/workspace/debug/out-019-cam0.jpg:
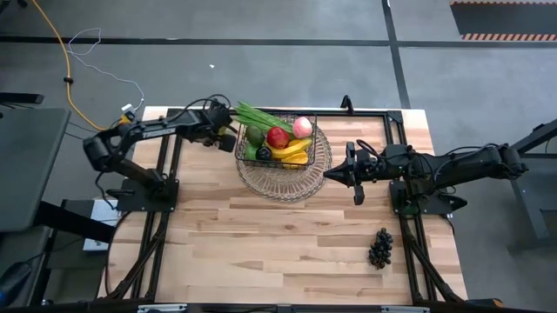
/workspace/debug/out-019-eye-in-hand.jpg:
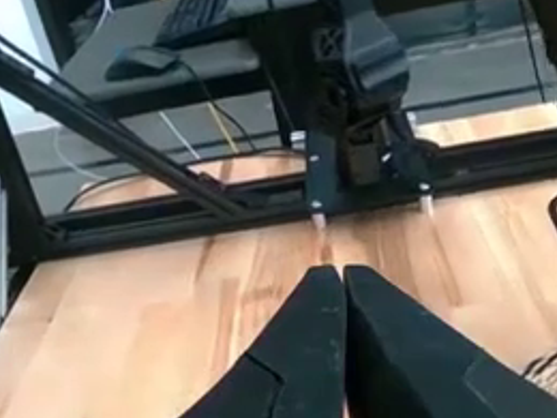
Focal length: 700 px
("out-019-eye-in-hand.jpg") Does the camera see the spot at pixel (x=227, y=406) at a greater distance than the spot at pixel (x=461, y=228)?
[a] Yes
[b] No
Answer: b
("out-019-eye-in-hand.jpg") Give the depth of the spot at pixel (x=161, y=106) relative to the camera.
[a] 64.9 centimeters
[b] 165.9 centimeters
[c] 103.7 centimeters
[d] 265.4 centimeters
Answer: c
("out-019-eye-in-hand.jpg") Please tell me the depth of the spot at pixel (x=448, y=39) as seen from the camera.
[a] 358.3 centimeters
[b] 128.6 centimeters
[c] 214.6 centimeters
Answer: a
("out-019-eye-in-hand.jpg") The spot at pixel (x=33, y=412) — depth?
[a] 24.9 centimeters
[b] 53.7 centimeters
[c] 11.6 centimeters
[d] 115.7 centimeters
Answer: b
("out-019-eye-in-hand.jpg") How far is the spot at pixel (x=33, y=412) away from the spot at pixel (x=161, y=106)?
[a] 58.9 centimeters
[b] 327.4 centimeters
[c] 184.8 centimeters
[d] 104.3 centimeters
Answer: a
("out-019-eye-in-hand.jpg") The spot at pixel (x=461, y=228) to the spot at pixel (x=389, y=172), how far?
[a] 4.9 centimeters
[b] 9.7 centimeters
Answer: b
